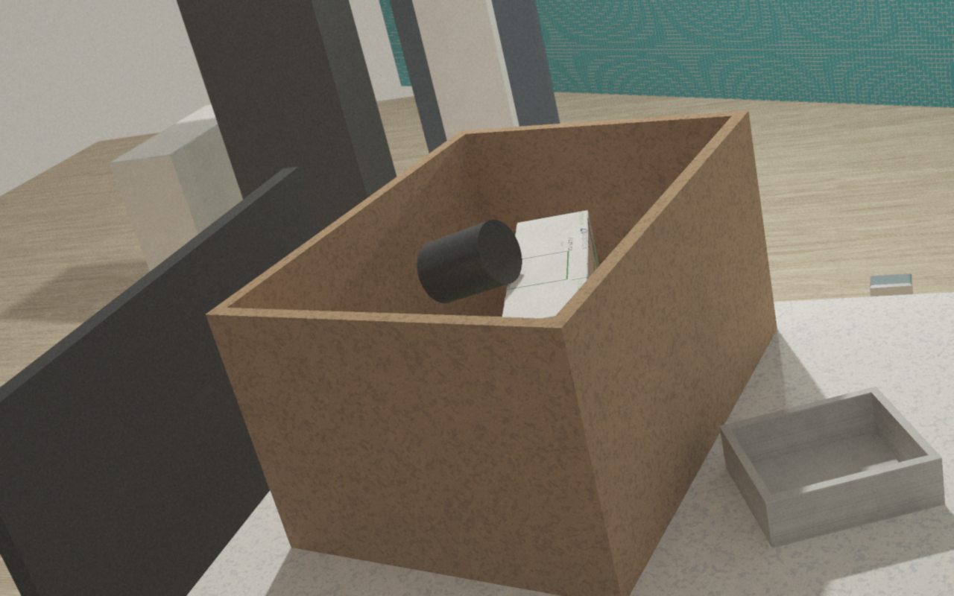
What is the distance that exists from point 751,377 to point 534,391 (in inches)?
13.99

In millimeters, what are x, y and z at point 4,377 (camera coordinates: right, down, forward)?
(-1542, 259, 3615)

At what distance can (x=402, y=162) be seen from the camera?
480.1 cm

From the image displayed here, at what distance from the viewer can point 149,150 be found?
3.52 m

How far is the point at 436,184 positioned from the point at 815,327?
0.39 m

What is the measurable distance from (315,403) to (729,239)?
14.85 inches

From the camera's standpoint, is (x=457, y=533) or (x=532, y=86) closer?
(x=457, y=533)

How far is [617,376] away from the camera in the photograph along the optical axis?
75.0 centimetres

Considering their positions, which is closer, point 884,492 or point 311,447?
point 884,492

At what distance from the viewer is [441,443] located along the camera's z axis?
777 mm

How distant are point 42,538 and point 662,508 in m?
0.48

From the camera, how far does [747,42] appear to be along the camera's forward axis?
4366mm

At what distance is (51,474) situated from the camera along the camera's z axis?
0.88 meters

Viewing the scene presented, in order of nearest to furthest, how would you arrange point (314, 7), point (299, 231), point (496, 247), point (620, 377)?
1. point (620, 377)
2. point (496, 247)
3. point (299, 231)
4. point (314, 7)

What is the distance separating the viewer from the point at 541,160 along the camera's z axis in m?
1.09

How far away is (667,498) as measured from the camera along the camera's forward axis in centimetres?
83.2

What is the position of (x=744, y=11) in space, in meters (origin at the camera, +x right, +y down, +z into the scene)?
(1.042, -1.114, 4.310)
